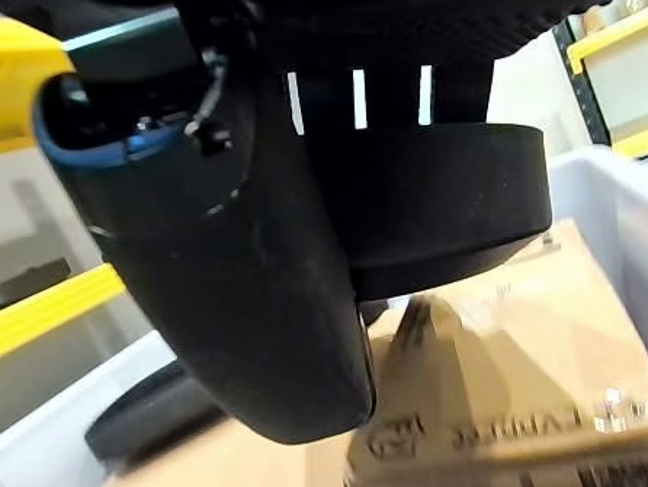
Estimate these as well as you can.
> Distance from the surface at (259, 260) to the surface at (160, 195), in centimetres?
My estimate is 1.6 cm.
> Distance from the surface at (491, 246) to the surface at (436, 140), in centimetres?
My estimate is 2.8 cm.
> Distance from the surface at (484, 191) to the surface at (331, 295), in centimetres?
My estimate is 4.4 cm.
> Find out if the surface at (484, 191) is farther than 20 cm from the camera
no
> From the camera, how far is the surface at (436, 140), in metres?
0.091 m.
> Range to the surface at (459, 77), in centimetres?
Roughly 10.0 cm.
